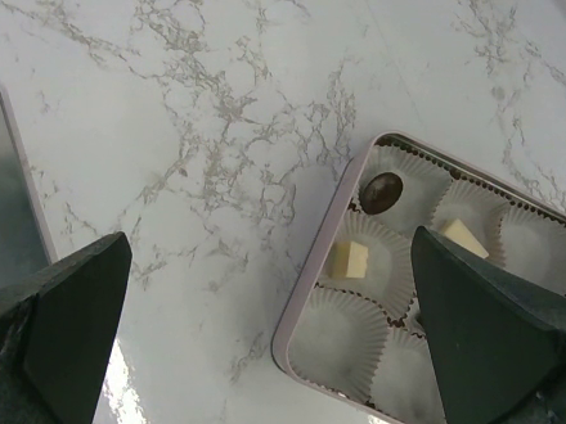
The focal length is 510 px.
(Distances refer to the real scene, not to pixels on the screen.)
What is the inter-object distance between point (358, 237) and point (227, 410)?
0.151 metres

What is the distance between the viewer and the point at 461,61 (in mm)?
440

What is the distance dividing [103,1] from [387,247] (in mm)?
299

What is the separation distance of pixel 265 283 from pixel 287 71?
17.3 cm

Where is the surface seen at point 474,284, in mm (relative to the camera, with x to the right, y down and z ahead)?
(39, 15, 104)

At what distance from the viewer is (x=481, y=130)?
0.429 meters

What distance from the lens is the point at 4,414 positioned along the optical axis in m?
0.082

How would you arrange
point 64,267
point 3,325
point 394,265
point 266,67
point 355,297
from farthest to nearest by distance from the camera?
point 266,67
point 394,265
point 355,297
point 64,267
point 3,325

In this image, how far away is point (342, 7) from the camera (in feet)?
1.418

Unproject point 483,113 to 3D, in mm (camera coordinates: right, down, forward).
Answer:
(173, -85, 433)

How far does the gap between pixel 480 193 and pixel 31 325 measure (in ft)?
1.149

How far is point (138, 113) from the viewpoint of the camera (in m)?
0.383

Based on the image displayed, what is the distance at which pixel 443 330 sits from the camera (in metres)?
0.125

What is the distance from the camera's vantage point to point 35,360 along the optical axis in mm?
92

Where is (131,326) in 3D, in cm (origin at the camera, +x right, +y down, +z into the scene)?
(-10.5, 8.0, 35.2)

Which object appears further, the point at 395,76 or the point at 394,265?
the point at 395,76

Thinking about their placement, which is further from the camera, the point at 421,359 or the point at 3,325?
the point at 421,359

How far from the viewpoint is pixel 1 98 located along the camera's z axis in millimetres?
366

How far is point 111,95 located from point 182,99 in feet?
0.178

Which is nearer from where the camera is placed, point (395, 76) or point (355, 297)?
point (355, 297)

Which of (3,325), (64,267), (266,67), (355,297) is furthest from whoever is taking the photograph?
(266,67)

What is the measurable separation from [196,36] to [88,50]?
8.6 centimetres

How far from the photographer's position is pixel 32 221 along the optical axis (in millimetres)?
355
